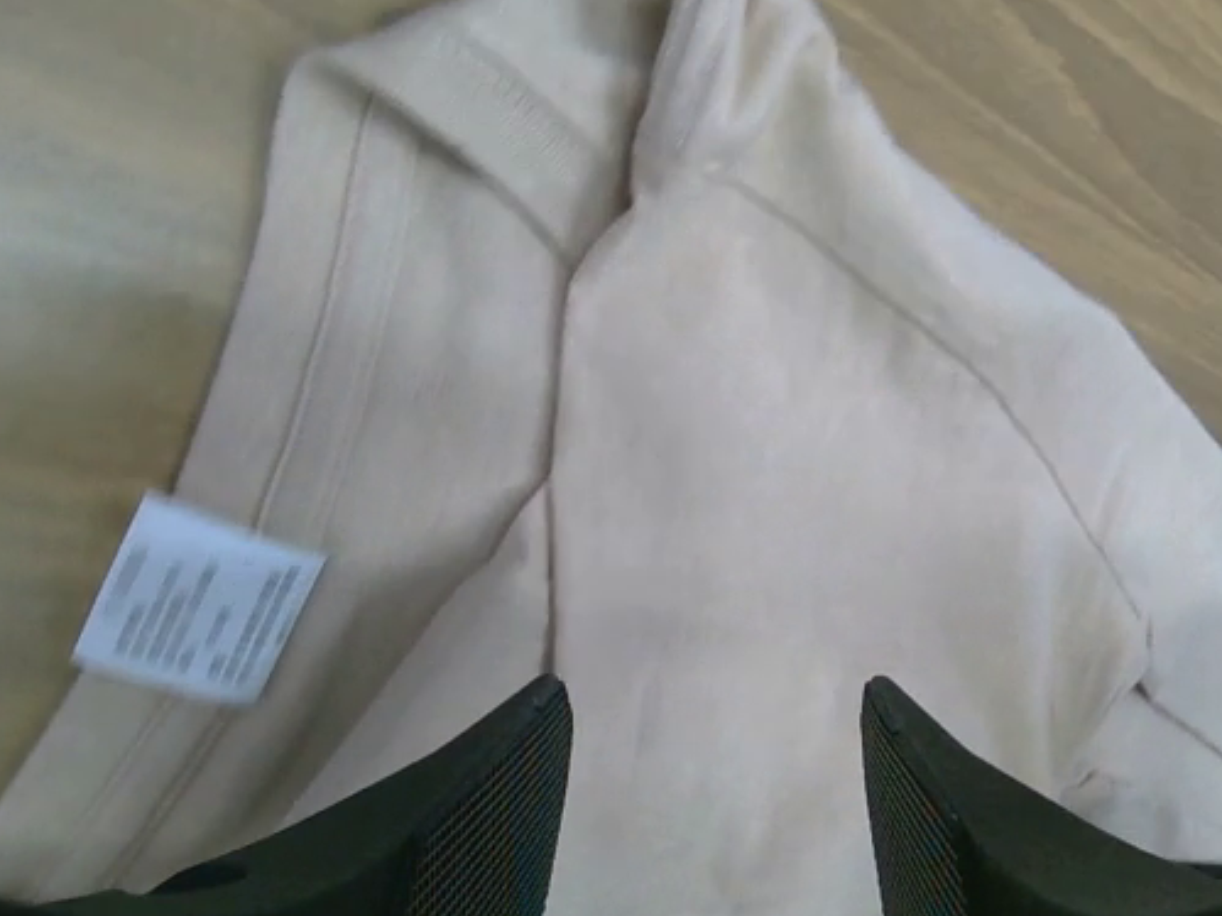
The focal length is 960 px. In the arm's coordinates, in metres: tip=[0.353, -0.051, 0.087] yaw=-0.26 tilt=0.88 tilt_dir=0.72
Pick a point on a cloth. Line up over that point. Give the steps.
Cloth: pixel (642, 388)
Spot straight below the gripper: (545, 618)
Gap right in the picture ~ 0.023 m
Gap up in the picture ~ 0.049 m
Picture right, in the arm's axes = (cos(yaw), sin(yaw)) = (cos(-0.26), sin(-0.26)) = (0.966, -0.257)
Picture up, in the arm's axes = (-sin(yaw), cos(yaw)) = (0.257, 0.966)
Move = gap right * picture right + gap up * picture up = 0.023 * (0.966, -0.257) + 0.049 * (0.257, 0.966) = (0.035, 0.041) m
New position = tip + move = (0.353, -0.051) + (0.035, 0.041) = (0.388, -0.010) m
Length of the move = sqrt(0.035**2 + 0.041**2) = 0.054 m
Lined up before moving (within 0.02 m)? 0.054 >= 0.02, so no
